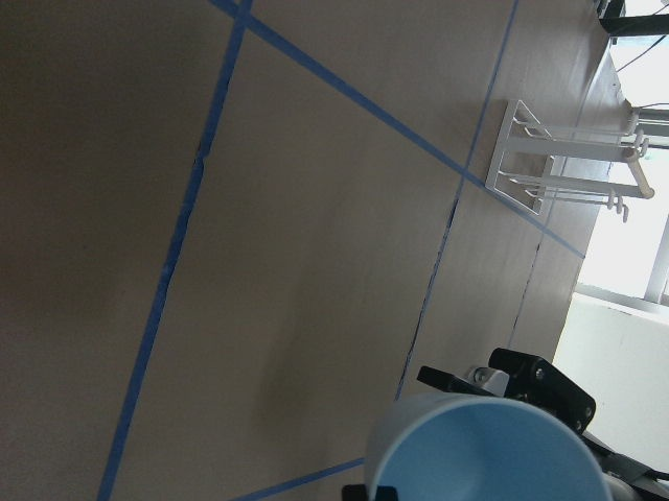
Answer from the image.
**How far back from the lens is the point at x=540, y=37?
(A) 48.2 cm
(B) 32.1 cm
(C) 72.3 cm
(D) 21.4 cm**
(C) 72.3 cm

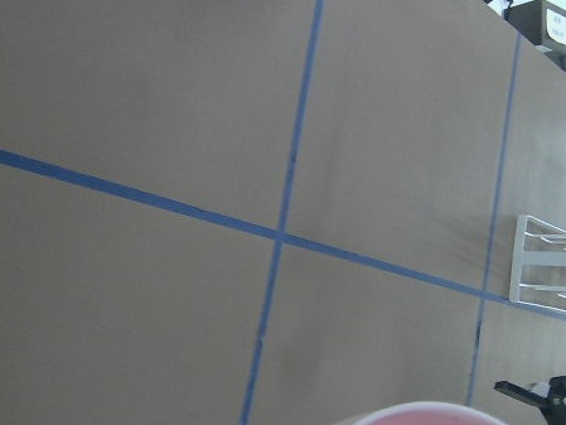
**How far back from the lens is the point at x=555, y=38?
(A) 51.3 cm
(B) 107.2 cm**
(B) 107.2 cm

